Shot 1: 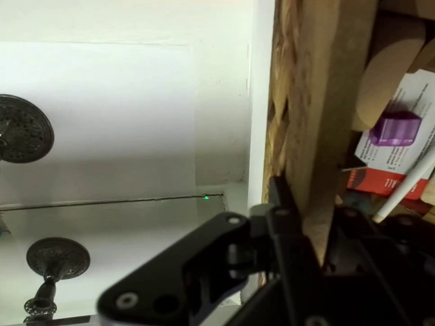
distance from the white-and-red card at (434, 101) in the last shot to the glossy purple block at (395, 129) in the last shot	33 mm.
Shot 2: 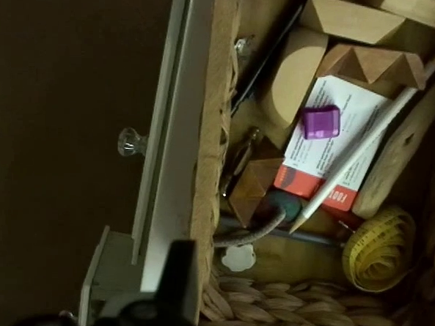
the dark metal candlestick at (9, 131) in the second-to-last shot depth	408 mm.
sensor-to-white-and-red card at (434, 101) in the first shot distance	204 mm.
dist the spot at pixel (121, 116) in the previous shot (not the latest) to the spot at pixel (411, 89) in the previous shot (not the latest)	340 mm.
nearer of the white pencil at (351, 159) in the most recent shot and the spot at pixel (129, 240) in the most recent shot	The white pencil at (351, 159) in the most recent shot.
